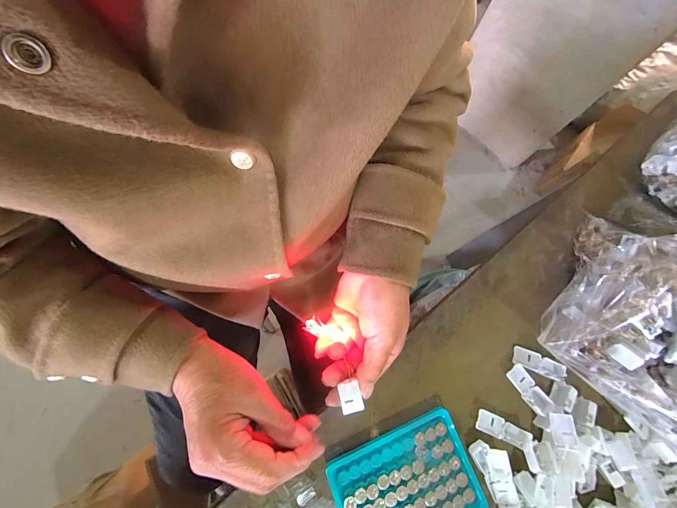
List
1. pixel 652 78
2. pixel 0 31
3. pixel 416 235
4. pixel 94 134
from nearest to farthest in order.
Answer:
pixel 0 31, pixel 94 134, pixel 416 235, pixel 652 78

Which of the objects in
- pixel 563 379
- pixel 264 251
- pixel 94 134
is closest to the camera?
pixel 94 134

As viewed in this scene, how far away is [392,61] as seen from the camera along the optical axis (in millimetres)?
166

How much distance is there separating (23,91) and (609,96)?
1.553 meters

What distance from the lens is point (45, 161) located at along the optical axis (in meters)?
0.140

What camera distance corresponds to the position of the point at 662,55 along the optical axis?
104.2 centimetres

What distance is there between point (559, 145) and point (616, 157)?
3.490ft

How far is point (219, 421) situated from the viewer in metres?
0.206

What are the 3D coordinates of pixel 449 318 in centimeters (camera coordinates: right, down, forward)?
(12.4, 7.2, 32.9)

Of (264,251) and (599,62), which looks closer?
(264,251)

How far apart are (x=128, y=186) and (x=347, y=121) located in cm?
13.2

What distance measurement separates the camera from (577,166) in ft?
3.228

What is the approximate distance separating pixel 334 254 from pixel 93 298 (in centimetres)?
24.6

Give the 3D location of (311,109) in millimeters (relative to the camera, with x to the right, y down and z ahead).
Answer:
(-17, -93, 191)

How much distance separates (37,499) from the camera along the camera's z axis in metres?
0.752

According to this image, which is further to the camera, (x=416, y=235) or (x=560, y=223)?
(x=560, y=223)

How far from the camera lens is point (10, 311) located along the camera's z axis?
21.5 centimetres

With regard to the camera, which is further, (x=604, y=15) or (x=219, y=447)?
(x=604, y=15)

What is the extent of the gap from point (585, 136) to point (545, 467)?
1.248 metres

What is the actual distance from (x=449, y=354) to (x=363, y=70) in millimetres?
281

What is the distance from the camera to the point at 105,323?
224mm

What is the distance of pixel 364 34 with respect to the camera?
16.3 cm

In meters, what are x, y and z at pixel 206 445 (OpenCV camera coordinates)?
(-0.088, 0.127, 0.196)
